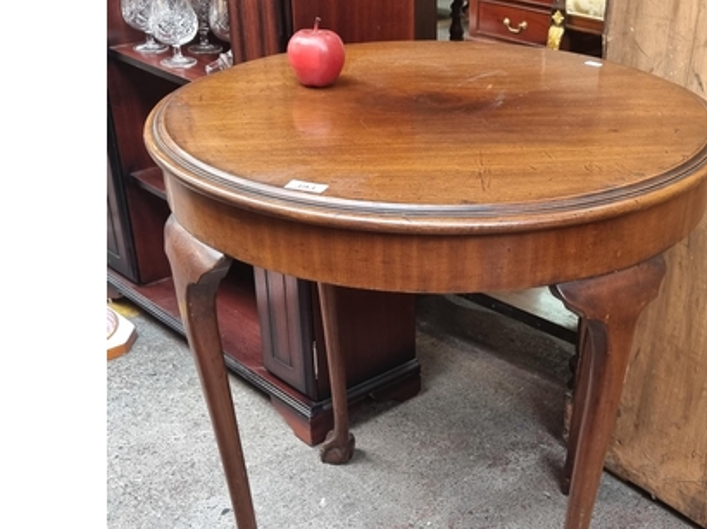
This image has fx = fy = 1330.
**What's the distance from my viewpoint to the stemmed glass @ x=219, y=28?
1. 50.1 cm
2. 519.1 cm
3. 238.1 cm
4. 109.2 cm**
3

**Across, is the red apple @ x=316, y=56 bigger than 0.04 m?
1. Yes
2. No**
1

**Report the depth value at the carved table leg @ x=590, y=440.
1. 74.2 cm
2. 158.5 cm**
2

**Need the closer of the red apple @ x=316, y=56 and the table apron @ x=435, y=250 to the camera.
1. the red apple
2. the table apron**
2

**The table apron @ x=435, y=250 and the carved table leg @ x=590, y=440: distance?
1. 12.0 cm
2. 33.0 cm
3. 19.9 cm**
2

